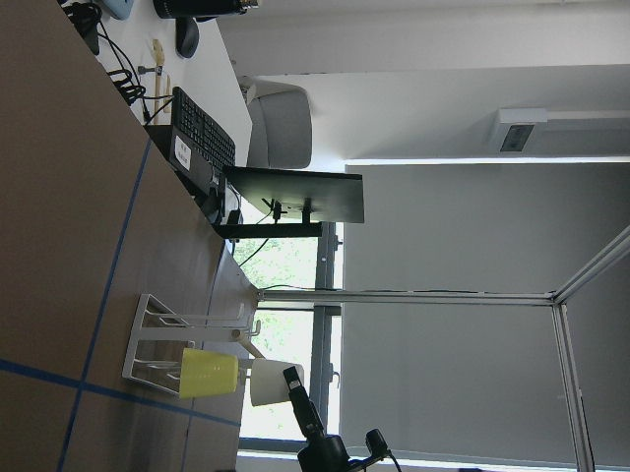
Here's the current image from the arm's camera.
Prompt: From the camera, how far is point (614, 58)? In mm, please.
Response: around 2171 mm

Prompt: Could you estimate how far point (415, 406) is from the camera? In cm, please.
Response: around 244.5 cm

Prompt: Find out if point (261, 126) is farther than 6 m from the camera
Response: no

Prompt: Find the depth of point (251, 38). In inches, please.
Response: around 93.7 in

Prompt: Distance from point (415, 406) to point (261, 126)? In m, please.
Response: around 1.724 m

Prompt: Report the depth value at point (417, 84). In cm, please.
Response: around 233.8 cm

